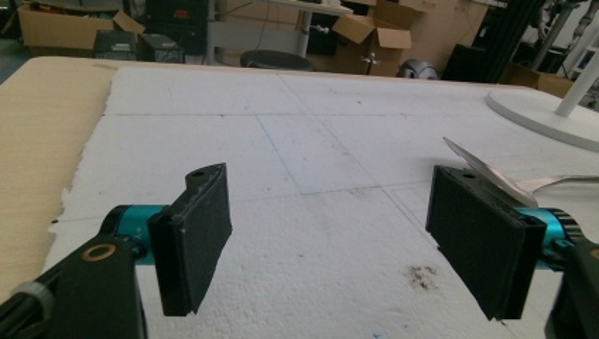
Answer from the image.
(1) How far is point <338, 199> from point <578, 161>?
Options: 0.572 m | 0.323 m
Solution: 0.323 m
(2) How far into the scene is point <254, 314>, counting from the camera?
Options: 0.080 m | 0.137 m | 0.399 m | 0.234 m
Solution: 0.137 m
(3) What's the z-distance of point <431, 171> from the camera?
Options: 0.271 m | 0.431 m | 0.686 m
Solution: 0.271 m
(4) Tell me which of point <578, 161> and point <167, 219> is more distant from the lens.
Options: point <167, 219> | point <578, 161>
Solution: point <578, 161>
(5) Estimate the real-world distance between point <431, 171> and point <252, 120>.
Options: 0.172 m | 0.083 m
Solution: 0.172 m
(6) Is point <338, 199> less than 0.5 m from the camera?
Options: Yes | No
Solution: Yes
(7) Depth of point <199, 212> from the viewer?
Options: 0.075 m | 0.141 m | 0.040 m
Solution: 0.075 m
